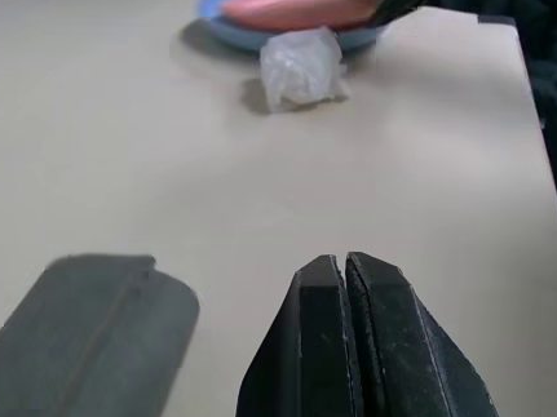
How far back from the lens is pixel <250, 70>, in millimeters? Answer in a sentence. As far as I can tell, pixel <250, 70> is 417 millimeters from the camera.
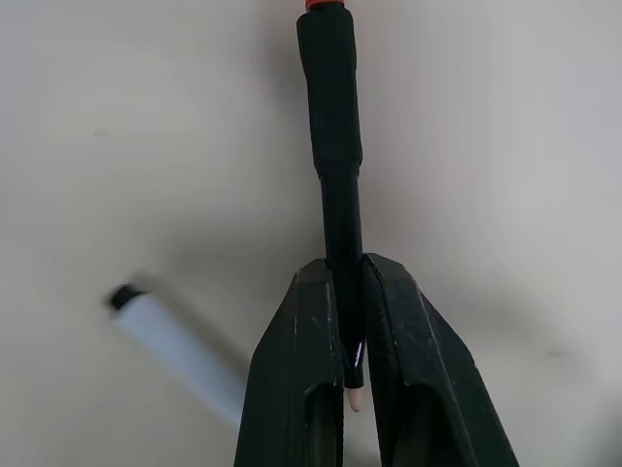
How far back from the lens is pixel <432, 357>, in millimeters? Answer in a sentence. As far as I can tell, pixel <432, 357> is 62 millimeters from the camera.
